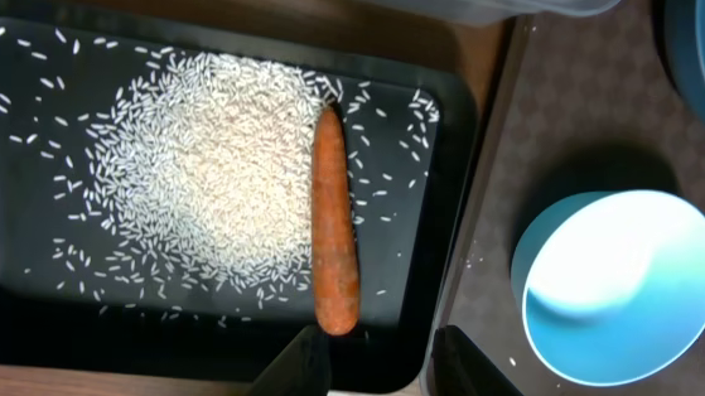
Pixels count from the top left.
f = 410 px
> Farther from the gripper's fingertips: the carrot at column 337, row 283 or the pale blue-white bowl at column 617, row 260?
pale blue-white bowl
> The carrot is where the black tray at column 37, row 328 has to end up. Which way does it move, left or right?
right
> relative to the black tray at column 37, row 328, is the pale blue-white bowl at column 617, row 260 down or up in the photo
up
